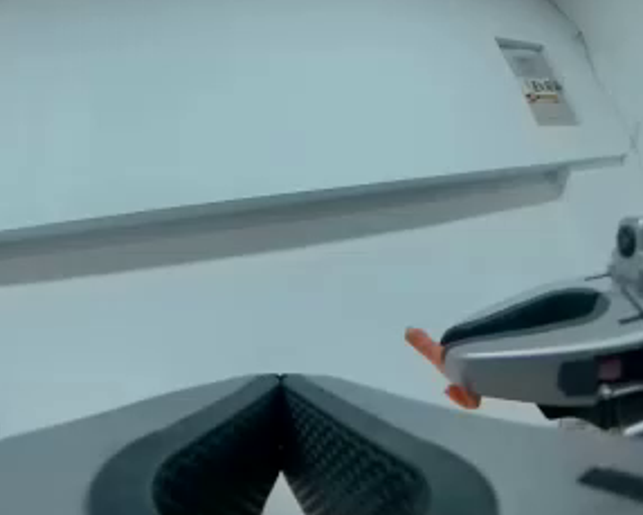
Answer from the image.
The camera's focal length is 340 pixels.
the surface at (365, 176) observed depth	44.8 inches.
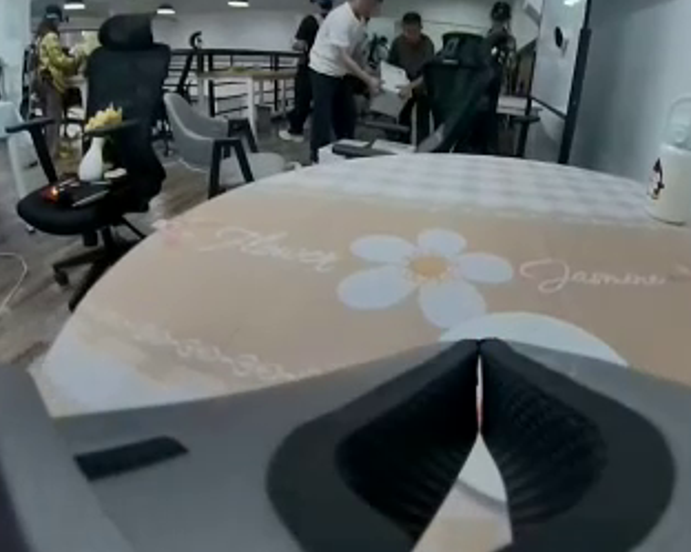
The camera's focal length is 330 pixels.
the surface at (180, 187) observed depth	117.5 inches.
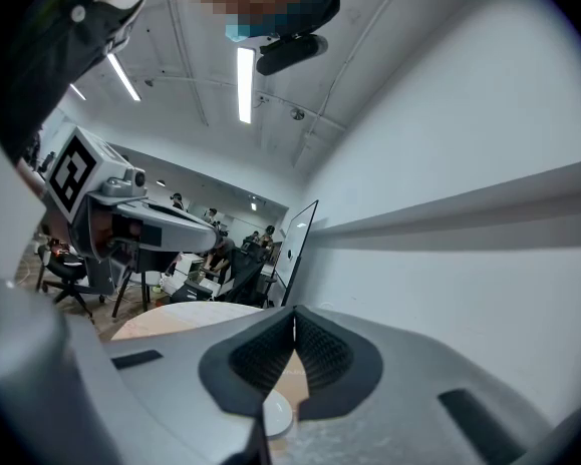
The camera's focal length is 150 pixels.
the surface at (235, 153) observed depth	127.2 inches.
